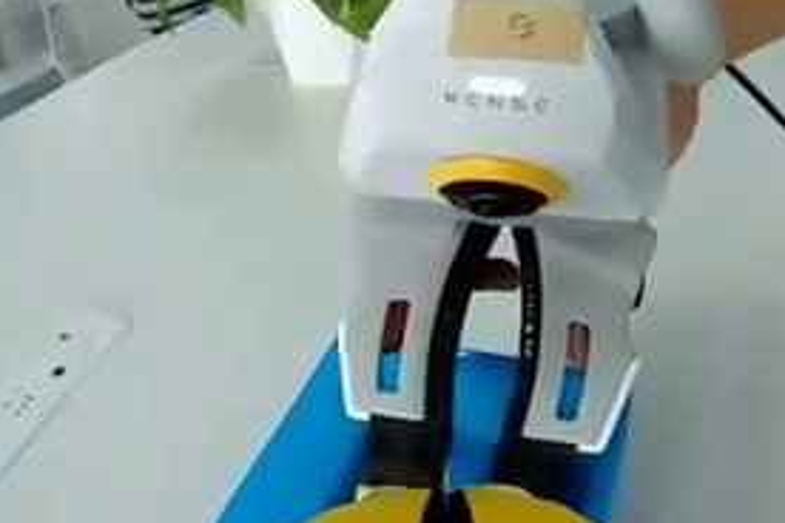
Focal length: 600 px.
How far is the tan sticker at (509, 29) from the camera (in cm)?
11.2
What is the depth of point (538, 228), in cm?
16.4
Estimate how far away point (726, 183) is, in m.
0.411
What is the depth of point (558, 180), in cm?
11.4
